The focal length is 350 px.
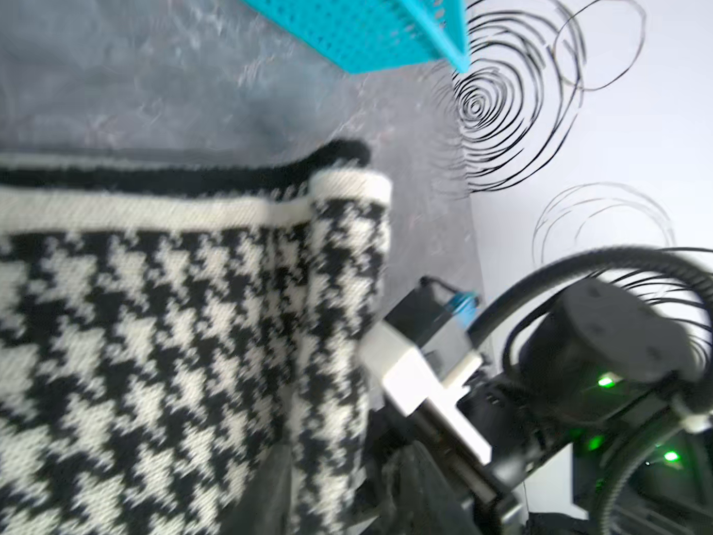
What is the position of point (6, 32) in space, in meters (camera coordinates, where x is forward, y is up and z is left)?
(0.131, 0.087, 0.138)

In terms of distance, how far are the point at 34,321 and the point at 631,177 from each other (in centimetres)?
70.3

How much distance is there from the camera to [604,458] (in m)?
0.198

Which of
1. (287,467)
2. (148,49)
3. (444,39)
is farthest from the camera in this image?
(444,39)

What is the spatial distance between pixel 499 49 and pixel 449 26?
395 mm

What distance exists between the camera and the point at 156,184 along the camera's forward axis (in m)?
0.172

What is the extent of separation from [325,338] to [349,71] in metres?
0.257

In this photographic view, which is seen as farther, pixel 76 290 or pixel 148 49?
pixel 148 49

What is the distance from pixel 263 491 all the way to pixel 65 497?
12.1 cm

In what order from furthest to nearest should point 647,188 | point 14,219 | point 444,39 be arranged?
point 647,188 > point 444,39 > point 14,219

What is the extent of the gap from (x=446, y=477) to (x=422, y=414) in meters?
0.032

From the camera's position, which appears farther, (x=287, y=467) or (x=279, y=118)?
(x=279, y=118)

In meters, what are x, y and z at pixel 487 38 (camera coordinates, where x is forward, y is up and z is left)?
(0.629, 0.390, -0.238)

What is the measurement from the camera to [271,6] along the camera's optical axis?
9.04 inches

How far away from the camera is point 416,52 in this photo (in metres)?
0.278

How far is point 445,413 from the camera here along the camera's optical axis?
0.541 feet

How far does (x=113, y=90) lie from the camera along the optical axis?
6.31 inches

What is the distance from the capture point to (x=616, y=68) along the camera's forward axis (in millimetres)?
536

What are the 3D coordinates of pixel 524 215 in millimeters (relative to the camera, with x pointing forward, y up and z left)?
(637, 88, -305)

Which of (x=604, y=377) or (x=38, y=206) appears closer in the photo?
(x=38, y=206)

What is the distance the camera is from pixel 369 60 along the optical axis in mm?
299

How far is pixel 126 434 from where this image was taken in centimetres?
15.3

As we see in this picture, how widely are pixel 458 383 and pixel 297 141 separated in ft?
0.644
